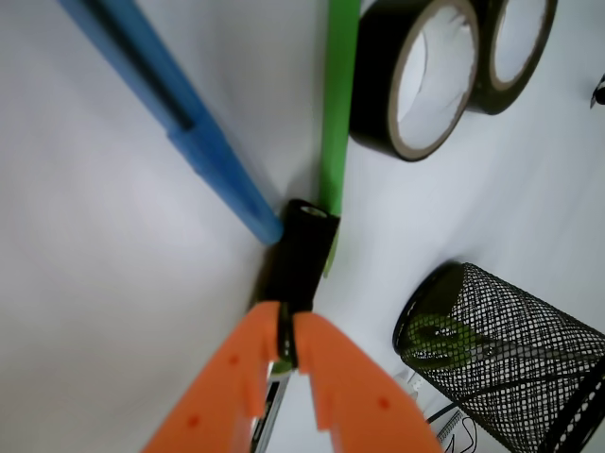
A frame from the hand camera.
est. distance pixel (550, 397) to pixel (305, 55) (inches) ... 7.7
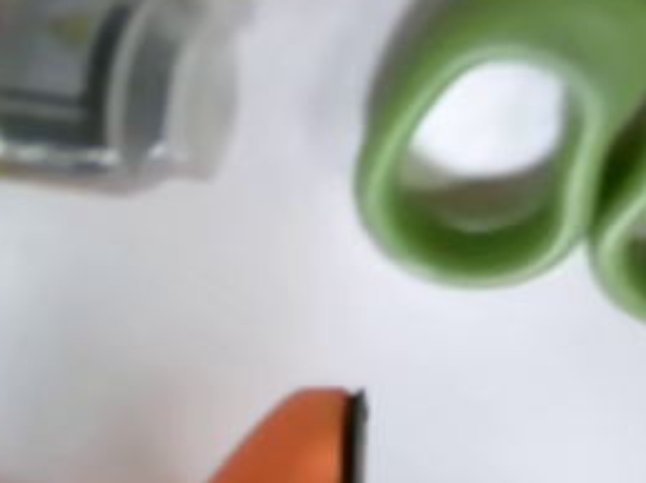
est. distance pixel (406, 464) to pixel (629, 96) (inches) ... 3.3
